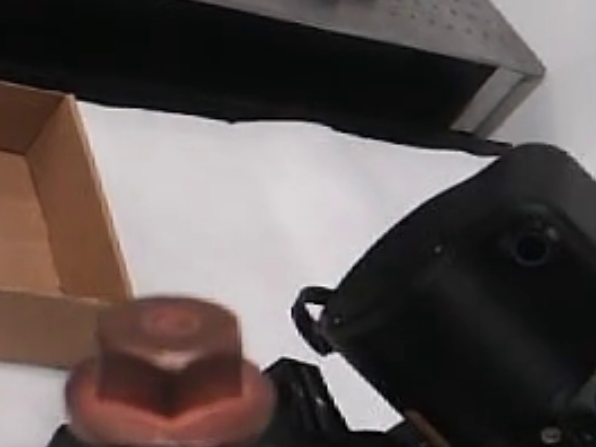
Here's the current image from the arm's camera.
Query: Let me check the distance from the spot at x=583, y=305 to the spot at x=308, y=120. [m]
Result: 0.582 m
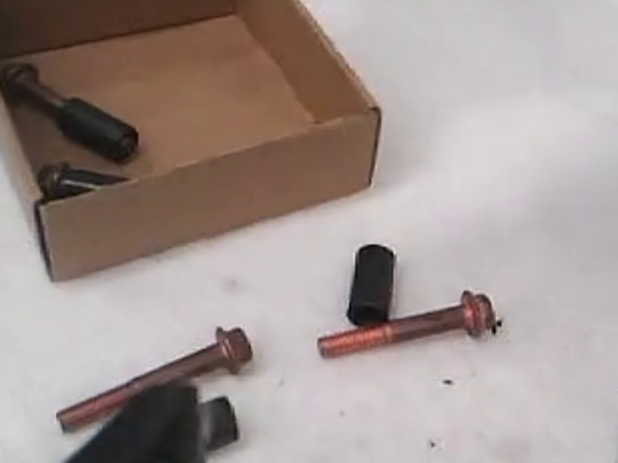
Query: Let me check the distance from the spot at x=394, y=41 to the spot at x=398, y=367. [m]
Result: 0.212 m
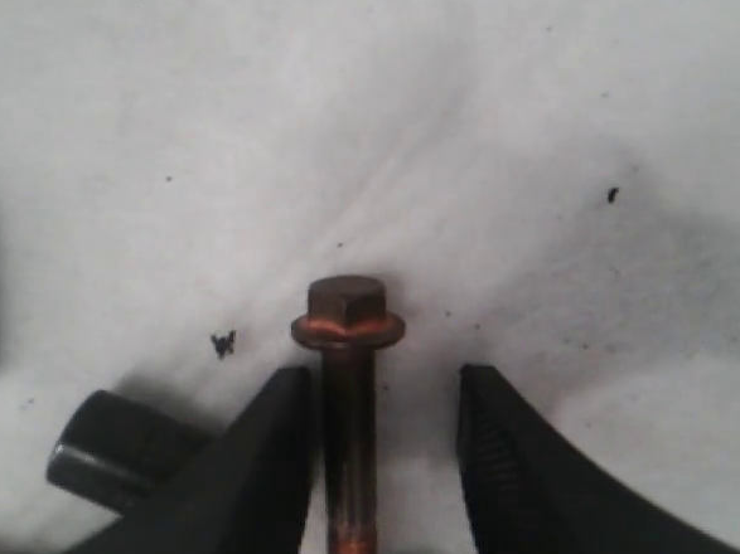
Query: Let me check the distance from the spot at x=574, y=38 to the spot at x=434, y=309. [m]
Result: 0.060 m
